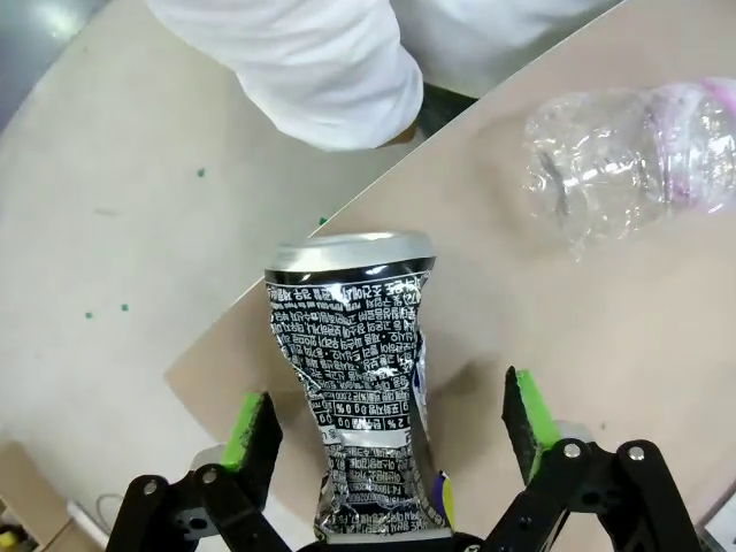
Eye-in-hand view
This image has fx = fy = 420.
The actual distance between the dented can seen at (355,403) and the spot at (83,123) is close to 1.31 m.
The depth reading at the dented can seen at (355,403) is 0.11 m.
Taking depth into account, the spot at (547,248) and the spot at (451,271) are 0.04 m apart.
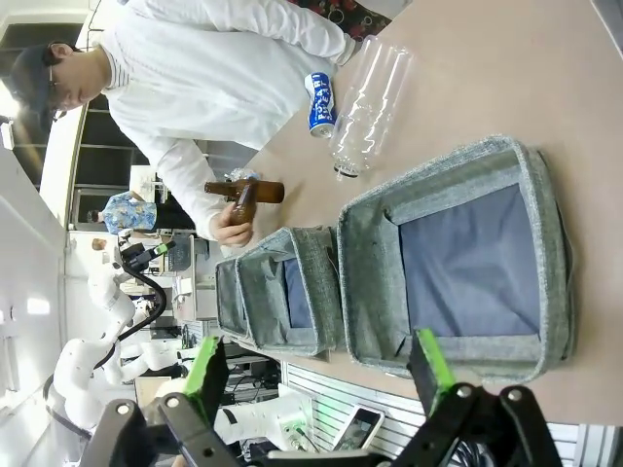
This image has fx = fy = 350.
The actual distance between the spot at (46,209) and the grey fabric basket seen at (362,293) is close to 4.94 m.
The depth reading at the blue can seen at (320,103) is 0.64 m.
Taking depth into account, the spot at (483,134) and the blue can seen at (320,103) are 0.35 m apart.
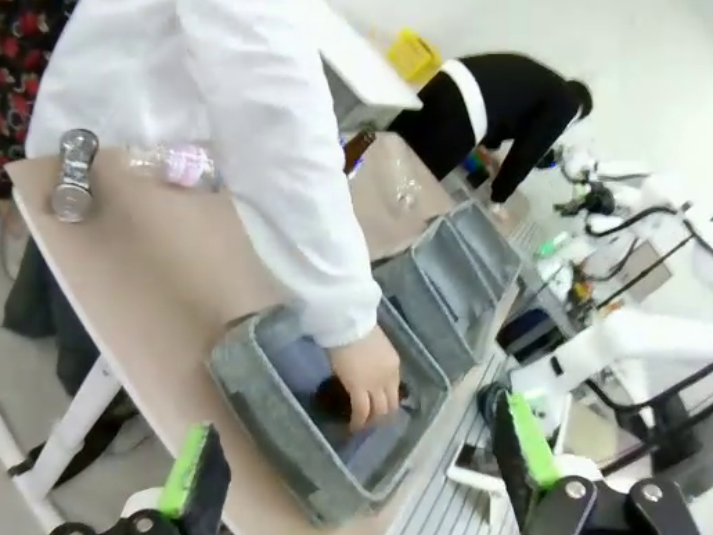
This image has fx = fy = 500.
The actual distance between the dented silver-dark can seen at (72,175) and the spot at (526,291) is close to 2.28 m.
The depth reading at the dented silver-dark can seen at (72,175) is 0.47 m.
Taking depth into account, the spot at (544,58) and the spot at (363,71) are 2.46 m apart.
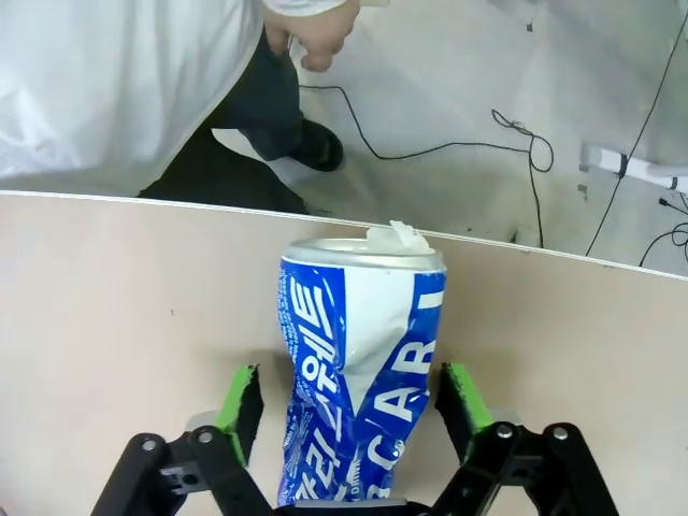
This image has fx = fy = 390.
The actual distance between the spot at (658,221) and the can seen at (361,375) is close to 1.26 m.
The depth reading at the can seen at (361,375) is 0.11 m.
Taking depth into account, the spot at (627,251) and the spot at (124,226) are 1.22 m apart.
